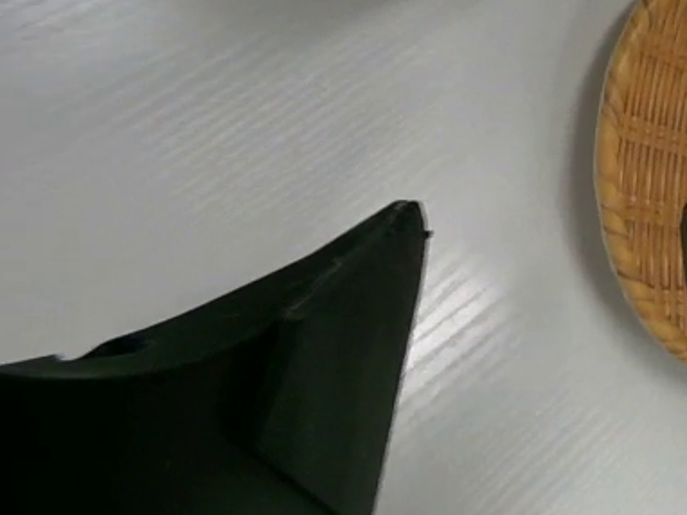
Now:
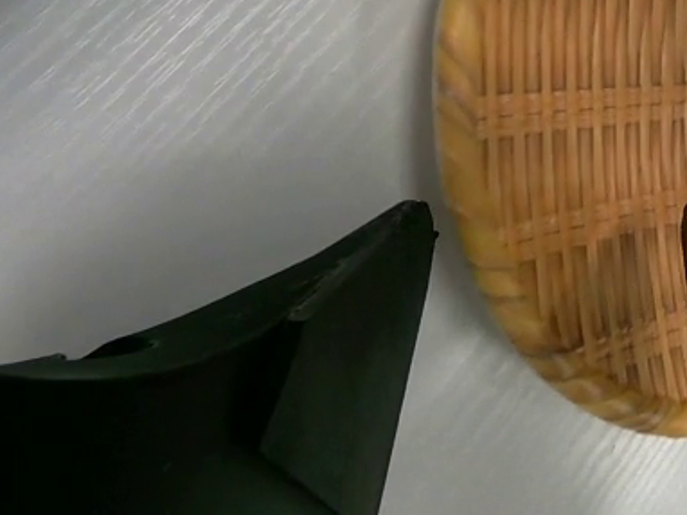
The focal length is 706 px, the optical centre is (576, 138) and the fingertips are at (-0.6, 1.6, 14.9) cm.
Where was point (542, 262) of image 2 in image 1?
[638, 225]
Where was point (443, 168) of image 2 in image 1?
[597, 144]
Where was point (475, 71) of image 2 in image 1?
[624, 95]
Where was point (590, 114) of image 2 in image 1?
[677, 146]
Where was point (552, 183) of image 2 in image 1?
[650, 179]
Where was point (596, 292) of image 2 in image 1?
[666, 259]
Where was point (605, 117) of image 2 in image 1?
[685, 151]
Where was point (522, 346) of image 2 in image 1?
[619, 274]
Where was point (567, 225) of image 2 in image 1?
[654, 209]
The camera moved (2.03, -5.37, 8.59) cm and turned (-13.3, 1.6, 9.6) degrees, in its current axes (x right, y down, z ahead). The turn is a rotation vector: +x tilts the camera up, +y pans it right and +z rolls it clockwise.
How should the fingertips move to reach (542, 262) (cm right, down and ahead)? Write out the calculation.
Same point in image 1: (638, 225)
Lens distortion: small
Corrected for the turn = (638, 225) rotated by (13.3, -1.6, -9.6) degrees = (618, 51)
Parallax in y = 51 - 262 = -211 px
Pixels from centre = 51 - 138 = -87 px
Depth = (focal length * move down - pixels from centre * move ahead) / parallax = (706 * (-5.37) - (-87) * 8.59) / (-211) = (-3791.22 - (-747.33)) / (-211) = -3043.89 / (-211) = 14.4 cm
Right of the camera = (x - centre x) * depth / focal length = (542 - 576) * 14.4 / 706 = -0.7 cm
Down from the camera = (y - centre y) * depth / focal length = (262 - 138) * 14.4 / 706 = 2.5 cm
Offset = (right, down, depth) - fingertips = (-0.7, 2.5, 14.4) - (-0.6, 1.6, 14.9) = (-0.1, 0.9, -0.5) cm
Between the fingers? yes
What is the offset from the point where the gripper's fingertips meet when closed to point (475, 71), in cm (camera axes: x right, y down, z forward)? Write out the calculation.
Same point in image 1: (624, 95)
Lens distortion: small
Corrected for the turn = (624, 95) rotated by (13.3, -1.6, -9.6) degrees = (584, -80)
Parallax in y = -80 - 71 = -151 px
Pixels from centre = -80 - 138 = -218 px
Depth = (focal length * move down - pixels from centre * move ahead) / parallax = (706 * (-5.37) - (-218) * 8.59) / (-151) = (-3791.22 - (-1872.62)) / (-151) = -1918.6 / (-151) = 12.7 cm
Right of the camera = (x - centre x) * depth / focal length = (475 - 576) * 12.7 / 706 = -1.8 cm
Down from the camera = (y - centre y) * depth / focal length = (71 - 138) * 12.7 / 706 = -1.2 cm
Offset = (right, down, depth) - fingertips = (-1.8, -1.2, 12.7) - (-0.6, 1.6, 14.9) = (-1.2, -2.8, -2.2) cm
Between the fingers? no
